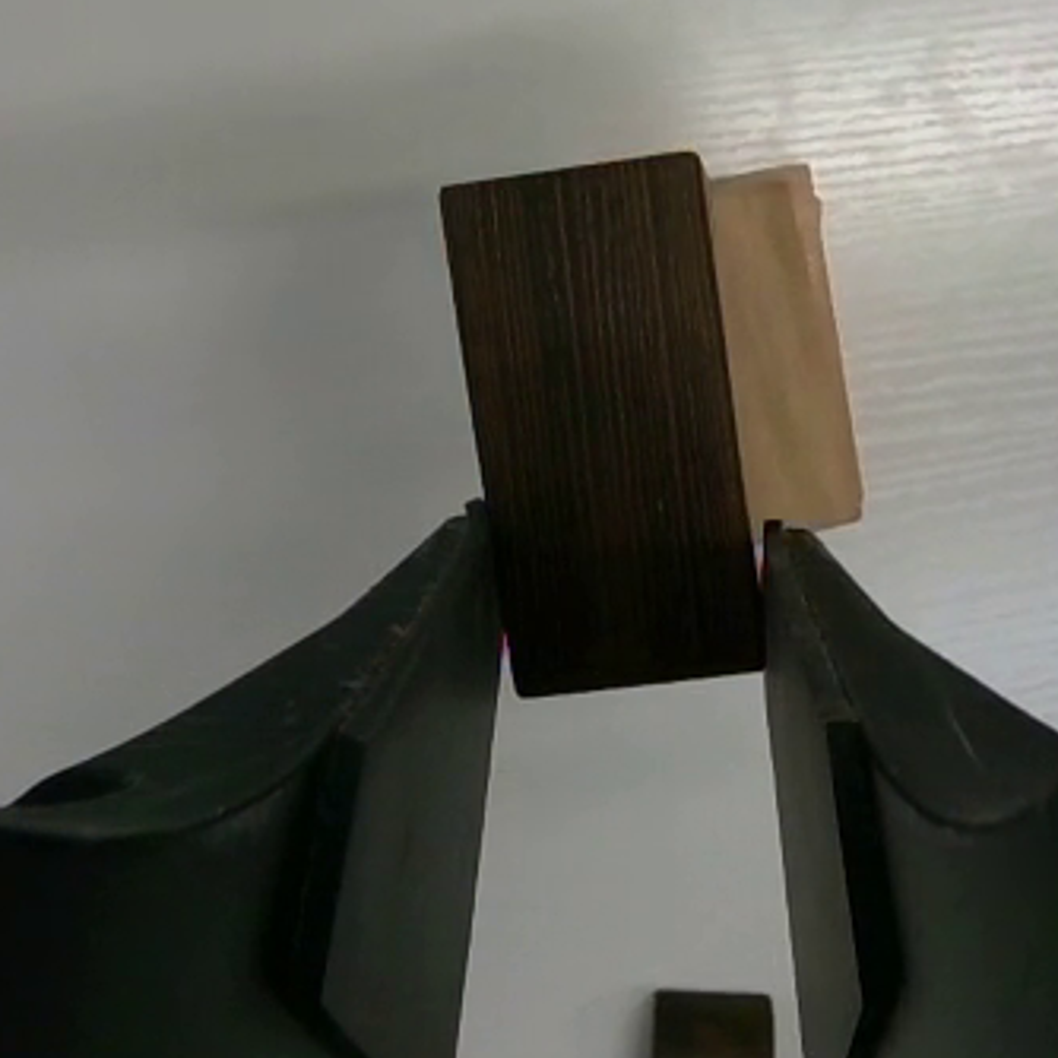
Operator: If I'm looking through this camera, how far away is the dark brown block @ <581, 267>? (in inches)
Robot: About 5.3 in
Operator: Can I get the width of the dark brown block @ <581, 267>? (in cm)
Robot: About 2.9 cm
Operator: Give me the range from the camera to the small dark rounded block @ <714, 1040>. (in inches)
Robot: About 11.9 in
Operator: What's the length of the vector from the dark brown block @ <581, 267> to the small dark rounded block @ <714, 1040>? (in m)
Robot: About 0.241 m
